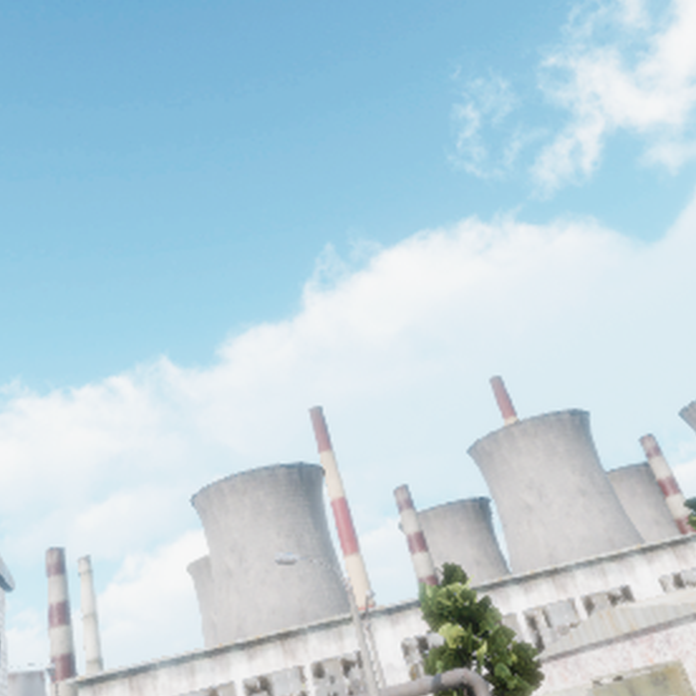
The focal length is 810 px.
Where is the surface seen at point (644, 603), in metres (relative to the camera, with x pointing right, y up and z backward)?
(8.38, -7.11, -25.49)

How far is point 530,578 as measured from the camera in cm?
5581

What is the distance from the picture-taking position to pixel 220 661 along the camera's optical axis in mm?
50056

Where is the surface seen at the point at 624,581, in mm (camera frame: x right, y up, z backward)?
(17528, -14527, -56945)

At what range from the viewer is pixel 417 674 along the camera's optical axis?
54897mm

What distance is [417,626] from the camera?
174 ft

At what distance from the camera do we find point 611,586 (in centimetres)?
5665

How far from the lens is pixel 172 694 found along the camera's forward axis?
48.8 metres

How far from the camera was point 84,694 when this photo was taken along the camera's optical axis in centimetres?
4791

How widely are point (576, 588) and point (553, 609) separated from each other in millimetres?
16090

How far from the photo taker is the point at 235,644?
50.6 meters

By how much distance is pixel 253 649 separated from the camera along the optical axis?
1995 inches

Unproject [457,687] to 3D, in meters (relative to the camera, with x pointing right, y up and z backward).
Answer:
(3.92, -12.56, -33.46)
